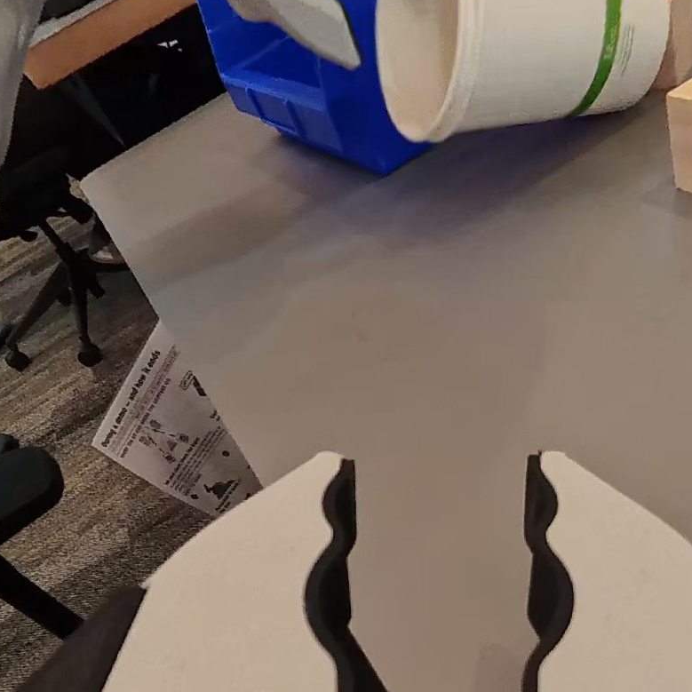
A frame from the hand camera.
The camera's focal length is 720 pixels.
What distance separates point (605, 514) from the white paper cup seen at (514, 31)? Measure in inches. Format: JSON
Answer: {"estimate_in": 10.8}
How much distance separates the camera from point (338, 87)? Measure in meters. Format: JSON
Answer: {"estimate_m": 0.428}
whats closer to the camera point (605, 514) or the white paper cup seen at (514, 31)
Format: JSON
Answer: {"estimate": "point (605, 514)"}
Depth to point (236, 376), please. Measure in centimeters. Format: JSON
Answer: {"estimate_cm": 35.3}
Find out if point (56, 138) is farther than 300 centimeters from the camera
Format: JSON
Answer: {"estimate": false}
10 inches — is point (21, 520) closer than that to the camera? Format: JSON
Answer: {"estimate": false}
